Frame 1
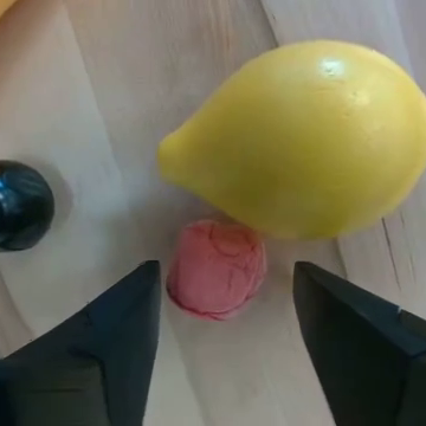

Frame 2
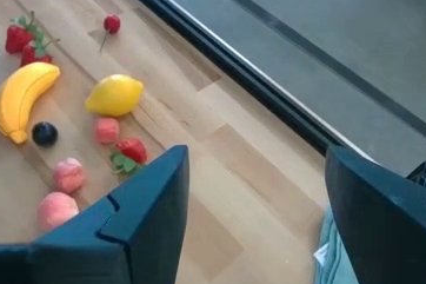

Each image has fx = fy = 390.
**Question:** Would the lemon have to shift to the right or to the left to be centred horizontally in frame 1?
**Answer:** left

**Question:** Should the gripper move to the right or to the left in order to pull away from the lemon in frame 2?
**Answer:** right

